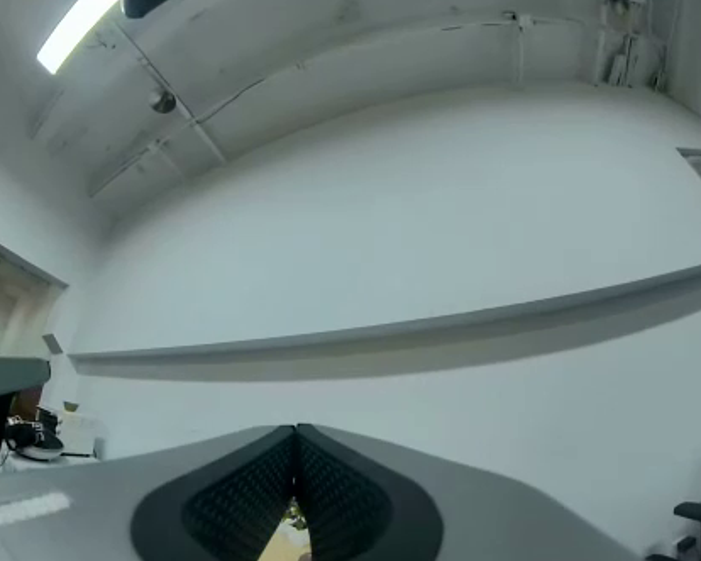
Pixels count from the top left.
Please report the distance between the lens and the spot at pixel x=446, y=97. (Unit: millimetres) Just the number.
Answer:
1502
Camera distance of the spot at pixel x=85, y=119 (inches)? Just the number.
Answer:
52.3
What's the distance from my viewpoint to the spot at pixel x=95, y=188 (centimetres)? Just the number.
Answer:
177.4
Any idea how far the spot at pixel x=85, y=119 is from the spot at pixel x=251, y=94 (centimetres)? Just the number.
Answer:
166.6
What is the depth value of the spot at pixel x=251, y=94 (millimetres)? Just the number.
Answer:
1450
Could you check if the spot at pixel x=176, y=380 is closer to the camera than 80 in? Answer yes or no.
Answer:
Yes.
